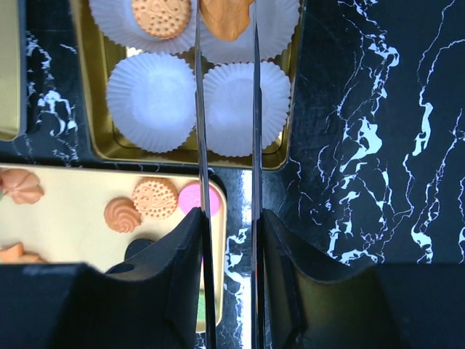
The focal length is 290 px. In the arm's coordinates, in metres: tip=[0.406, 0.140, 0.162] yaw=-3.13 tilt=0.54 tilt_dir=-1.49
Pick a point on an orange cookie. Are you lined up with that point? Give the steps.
Orange cookie: pixel (225, 19)
Spot straight below the gripper: (238, 159)
Gap right in the image ≈ -0.007 m
Gap up in the image ≈ 0.105 m
Image right, in the arm's axes = (cos(yaw), sin(yaw)) = (cos(-3.13), sin(-3.13)) = (-1.000, -0.012)
Image up, in the arm's axes = (-sin(yaw), cos(yaw)) = (0.012, -1.000)
Move = gap right × image right + gap up × image up = -0.007 × (-1.000, -0.012) + 0.105 × (0.012, -1.000) = (0.008, -0.105) m
New position = tip + move = (0.406, 0.140) + (0.008, -0.105) = (0.414, 0.035) m
Length of the move = √(0.008² + (-0.105)²) = 0.105 m
Lined up (within 0.02 m)? 0.105 ≥ 0.02, so no
